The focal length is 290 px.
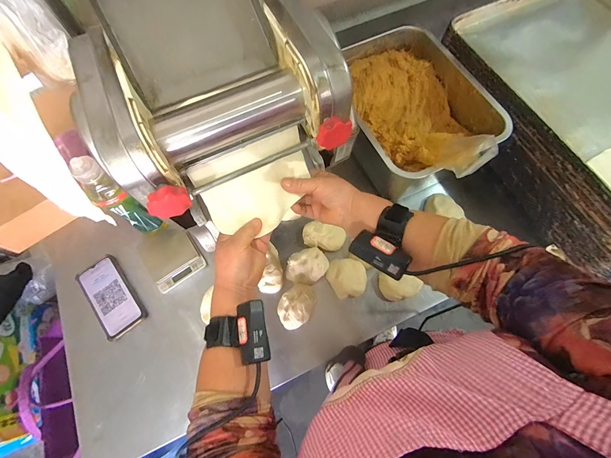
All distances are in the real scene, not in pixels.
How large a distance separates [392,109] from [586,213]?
1.337 ft

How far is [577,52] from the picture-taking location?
0.636 m

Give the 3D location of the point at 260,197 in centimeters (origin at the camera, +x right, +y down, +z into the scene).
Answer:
(-6.5, -4.7, 42.6)

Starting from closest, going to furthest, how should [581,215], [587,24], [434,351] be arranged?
[434,351], [581,215], [587,24]

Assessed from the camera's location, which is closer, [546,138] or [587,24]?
[546,138]

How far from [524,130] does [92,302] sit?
2.985 ft

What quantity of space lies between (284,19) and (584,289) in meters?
0.414

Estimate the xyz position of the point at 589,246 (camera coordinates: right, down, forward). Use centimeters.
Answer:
(52.2, 3.2, 53.1)

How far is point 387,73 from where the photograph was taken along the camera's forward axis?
2.082 feet

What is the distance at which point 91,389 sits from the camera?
530 millimetres

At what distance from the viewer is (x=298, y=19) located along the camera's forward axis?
347 millimetres

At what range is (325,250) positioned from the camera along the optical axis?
1.971 ft

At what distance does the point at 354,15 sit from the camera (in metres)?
0.889

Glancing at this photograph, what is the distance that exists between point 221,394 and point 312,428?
4.15 inches

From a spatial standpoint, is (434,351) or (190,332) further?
(190,332)

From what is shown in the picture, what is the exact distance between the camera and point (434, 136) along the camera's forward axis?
0.581 m

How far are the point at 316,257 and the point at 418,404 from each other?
0.356 m

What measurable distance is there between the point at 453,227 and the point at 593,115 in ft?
1.619

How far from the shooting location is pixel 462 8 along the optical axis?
93.0cm

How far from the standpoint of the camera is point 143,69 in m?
0.370

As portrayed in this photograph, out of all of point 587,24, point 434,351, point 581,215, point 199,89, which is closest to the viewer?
point 434,351

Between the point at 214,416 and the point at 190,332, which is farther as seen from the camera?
the point at 190,332

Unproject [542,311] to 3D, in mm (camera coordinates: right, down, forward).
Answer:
(211, 73, 258)
